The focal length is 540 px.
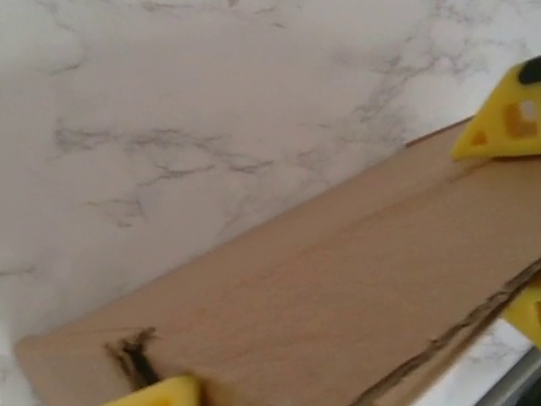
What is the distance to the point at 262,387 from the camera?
7.9 centimetres

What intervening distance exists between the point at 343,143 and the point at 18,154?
0.657 ft

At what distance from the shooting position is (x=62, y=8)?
0.28 m

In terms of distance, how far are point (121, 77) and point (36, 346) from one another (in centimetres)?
15.1

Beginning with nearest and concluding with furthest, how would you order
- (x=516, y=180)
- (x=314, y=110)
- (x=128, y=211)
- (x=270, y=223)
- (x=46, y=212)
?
1. (x=516, y=180)
2. (x=46, y=212)
3. (x=128, y=211)
4. (x=270, y=223)
5. (x=314, y=110)

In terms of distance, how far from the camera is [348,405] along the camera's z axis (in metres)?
0.07

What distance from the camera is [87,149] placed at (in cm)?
27.3

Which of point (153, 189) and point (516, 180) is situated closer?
point (516, 180)

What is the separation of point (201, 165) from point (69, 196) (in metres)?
0.07

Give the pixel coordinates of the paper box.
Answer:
(357, 282)

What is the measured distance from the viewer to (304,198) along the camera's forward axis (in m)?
0.34

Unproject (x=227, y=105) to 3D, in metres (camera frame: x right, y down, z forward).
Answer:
(-0.025, -0.057, 0.323)

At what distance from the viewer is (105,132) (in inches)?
11.02

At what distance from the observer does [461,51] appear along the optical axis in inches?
17.68

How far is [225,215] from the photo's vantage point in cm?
30.4

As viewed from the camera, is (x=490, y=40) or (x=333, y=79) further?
(x=490, y=40)

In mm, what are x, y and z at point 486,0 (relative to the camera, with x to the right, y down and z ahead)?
(186, -174, 484)

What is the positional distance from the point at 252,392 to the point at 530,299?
123 mm
